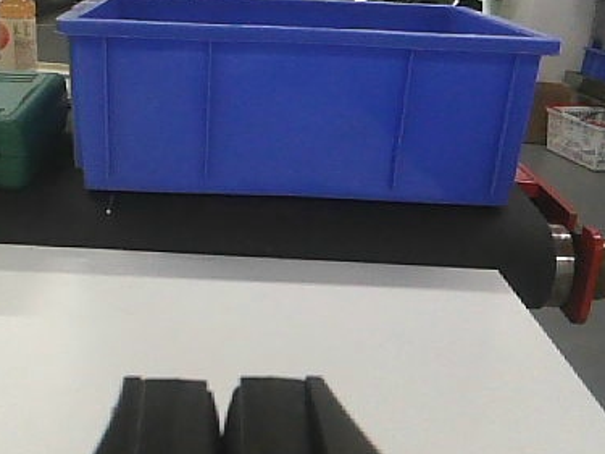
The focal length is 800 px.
Determine the additional camera distance of the point at (8, 60) over the point at (329, 277).
44.9 cm.
Estimate depth: the point at (462, 223).
81.2 cm.
What is the depth value of the point at (200, 222)?
77.9 cm.
Tell me the distance from the viewpoint to the point at (139, 168).
78.2 cm.
